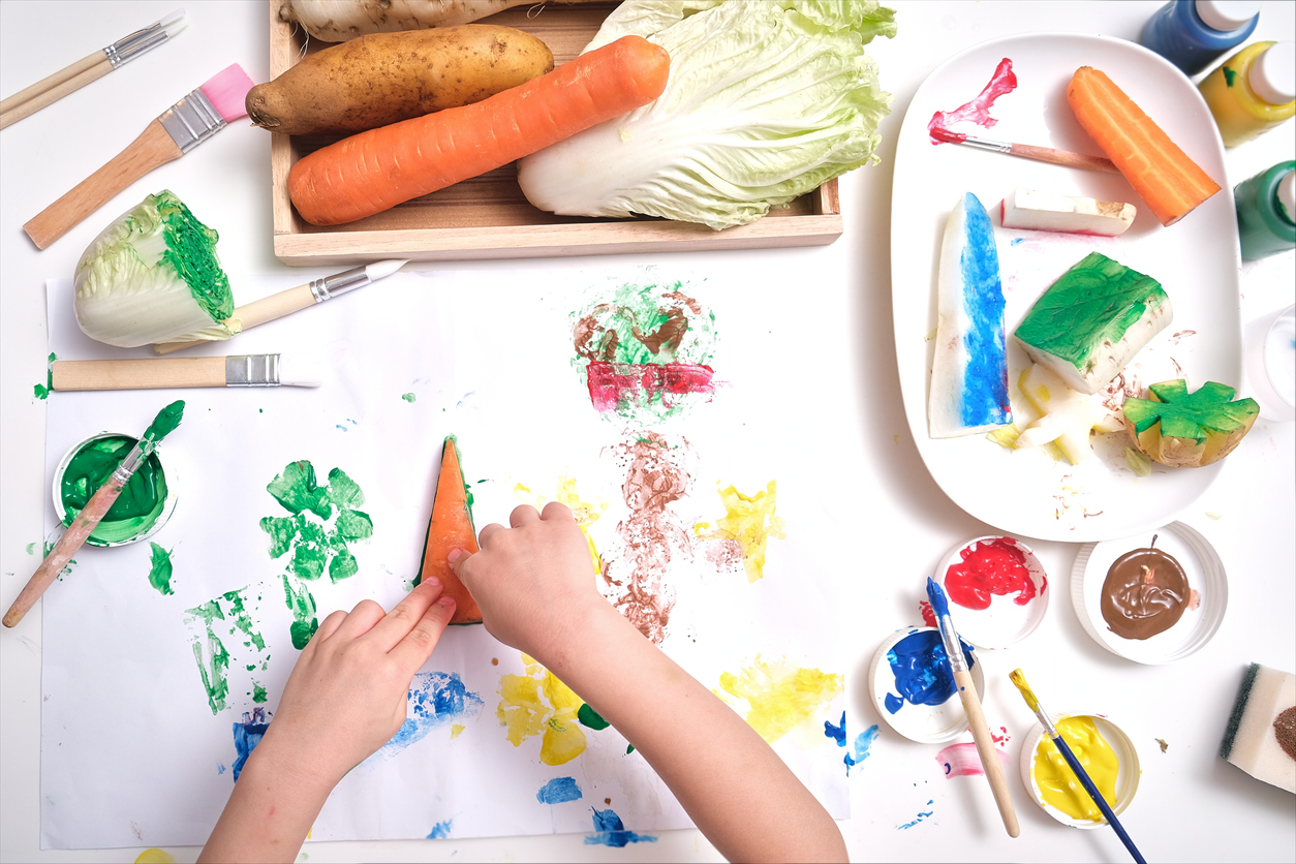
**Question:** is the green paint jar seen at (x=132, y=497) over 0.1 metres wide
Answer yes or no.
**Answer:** no

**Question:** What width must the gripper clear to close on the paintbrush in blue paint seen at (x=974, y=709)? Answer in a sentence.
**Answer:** It's about 0.008 metres across.

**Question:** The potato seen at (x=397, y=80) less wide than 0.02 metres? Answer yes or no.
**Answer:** no

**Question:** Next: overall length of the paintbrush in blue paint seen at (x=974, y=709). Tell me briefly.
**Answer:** 0.138 metres, roughly.

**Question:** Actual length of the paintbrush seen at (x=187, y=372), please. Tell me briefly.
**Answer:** About 0.141 metres.

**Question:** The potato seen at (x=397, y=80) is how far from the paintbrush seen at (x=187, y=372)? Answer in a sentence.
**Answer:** That's roughly 0.186 metres.

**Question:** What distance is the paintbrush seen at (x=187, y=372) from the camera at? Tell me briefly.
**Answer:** Approximately 0.492 metres.

